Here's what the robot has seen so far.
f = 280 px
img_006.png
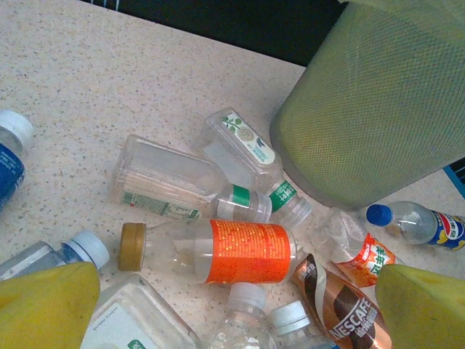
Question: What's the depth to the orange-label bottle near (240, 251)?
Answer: 9.6 inches

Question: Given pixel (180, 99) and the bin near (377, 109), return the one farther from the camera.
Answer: pixel (180, 99)

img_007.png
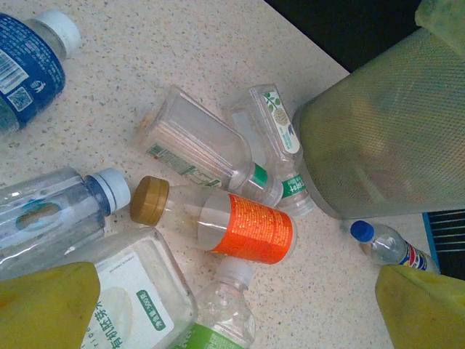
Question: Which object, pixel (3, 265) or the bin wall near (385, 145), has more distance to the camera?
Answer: the bin wall near (385, 145)

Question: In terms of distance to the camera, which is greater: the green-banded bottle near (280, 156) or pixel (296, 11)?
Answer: pixel (296, 11)

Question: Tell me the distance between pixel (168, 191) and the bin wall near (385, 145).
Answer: 9.8 inches

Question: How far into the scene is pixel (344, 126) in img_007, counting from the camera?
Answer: 14.4 inches

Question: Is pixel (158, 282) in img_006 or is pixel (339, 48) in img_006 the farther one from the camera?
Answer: pixel (339, 48) in img_006

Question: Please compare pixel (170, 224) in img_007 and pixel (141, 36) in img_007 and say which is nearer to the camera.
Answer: pixel (170, 224) in img_007

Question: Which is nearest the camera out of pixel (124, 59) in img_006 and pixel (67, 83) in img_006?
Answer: pixel (67, 83) in img_006

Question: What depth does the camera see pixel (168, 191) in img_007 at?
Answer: 9.2 inches

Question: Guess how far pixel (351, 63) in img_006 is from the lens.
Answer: 12.1 inches

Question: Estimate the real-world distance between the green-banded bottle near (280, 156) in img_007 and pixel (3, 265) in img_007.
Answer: 10.1 inches

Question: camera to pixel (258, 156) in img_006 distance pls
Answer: 12.7 inches

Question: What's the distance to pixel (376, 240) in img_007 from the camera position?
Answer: 17.5 inches

